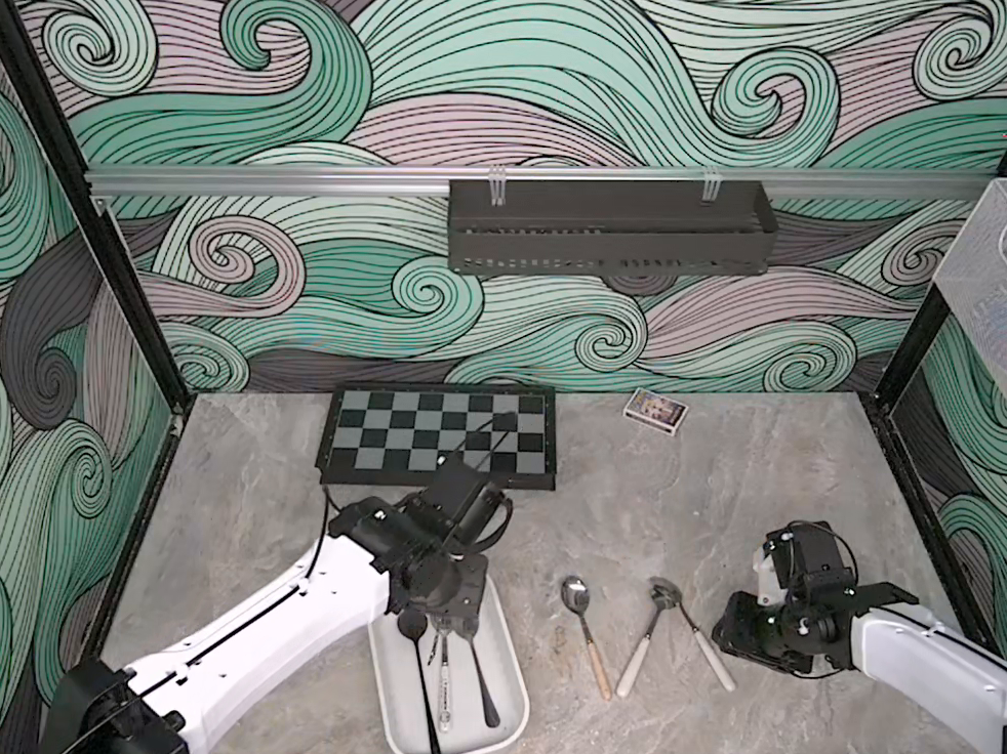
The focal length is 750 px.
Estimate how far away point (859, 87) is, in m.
0.901
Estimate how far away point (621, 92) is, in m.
0.908
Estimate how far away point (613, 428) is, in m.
1.209
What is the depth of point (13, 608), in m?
0.864
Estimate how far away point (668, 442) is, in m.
1.179
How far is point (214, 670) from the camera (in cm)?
46.3
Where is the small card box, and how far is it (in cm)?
(665, 414), 119.9 cm
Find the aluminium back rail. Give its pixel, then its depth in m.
(544, 175), 0.959 m
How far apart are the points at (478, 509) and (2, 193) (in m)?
0.675
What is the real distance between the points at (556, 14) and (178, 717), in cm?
80.4
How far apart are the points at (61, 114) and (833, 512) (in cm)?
116.2
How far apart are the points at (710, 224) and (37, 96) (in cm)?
83.3
